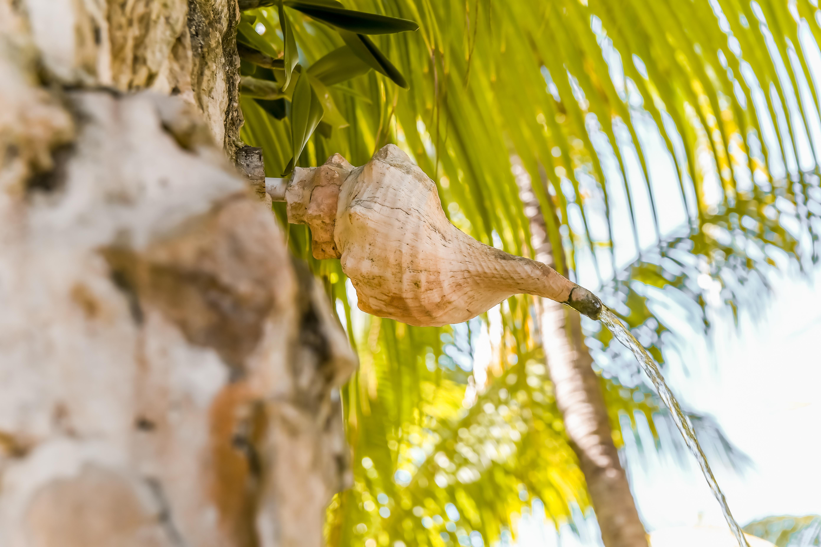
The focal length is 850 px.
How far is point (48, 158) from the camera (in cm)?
43.3
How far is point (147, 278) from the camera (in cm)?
42.8
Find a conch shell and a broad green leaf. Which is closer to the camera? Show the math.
Conch shell: pixel (412, 245), depth ≈ 72.9 cm
Broad green leaf: pixel (303, 114), depth ≈ 86.1 cm
Comparison: 72.9 < 86.1
Answer: conch shell
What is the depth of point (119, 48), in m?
0.49
